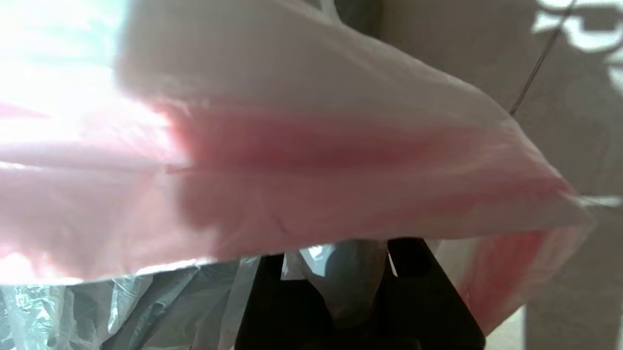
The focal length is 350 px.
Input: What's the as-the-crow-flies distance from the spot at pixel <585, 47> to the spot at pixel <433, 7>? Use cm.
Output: 11.2 centimetres.
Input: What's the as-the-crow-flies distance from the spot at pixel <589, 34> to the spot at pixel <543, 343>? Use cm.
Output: 31.9 centimetres.
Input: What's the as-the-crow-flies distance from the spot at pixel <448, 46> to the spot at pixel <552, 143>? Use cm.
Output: 11.8 centimetres.
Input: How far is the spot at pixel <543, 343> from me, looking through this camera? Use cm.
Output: 38.1 centimetres.
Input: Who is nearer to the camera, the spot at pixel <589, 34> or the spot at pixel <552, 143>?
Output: The spot at pixel <589, 34>.
